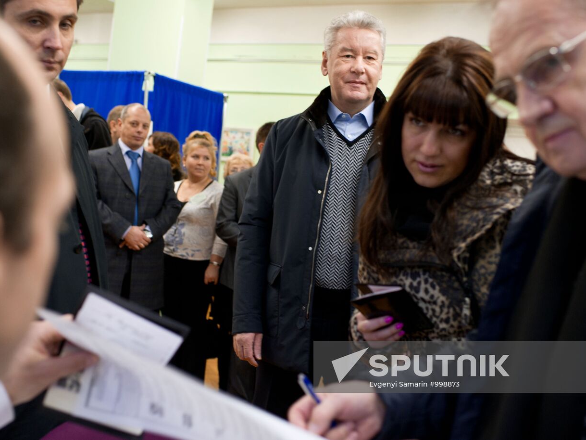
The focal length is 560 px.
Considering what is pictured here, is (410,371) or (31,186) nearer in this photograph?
(31,186)

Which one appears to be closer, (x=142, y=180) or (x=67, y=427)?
(x=67, y=427)

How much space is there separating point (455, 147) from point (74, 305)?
1124 mm

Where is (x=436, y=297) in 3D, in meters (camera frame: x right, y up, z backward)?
(0.36, -0.20, -1.42)

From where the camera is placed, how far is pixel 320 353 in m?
2.06

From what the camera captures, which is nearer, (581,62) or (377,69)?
(581,62)

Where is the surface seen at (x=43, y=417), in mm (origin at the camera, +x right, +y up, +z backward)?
(-647, -512, -1462)

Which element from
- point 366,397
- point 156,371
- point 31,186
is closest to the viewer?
point 31,186

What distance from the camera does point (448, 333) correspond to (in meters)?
1.41

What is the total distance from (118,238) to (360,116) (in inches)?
75.6

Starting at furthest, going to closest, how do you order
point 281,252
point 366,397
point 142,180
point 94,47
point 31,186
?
point 94,47, point 142,180, point 281,252, point 366,397, point 31,186

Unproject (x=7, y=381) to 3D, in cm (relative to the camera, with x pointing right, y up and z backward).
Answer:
(-46, -26, -91)

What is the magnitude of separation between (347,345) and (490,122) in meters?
0.94

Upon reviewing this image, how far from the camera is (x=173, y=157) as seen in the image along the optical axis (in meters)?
4.88

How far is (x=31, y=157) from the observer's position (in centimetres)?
52

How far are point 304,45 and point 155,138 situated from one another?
19.6ft

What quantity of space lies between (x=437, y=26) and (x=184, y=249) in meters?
6.92

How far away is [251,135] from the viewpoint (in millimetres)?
10730

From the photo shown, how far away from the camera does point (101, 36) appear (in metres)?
11.1

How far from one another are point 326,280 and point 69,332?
52.3 inches

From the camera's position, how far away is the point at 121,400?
0.81 m

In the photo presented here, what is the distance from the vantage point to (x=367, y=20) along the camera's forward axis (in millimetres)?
2272

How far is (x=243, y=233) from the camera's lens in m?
2.29
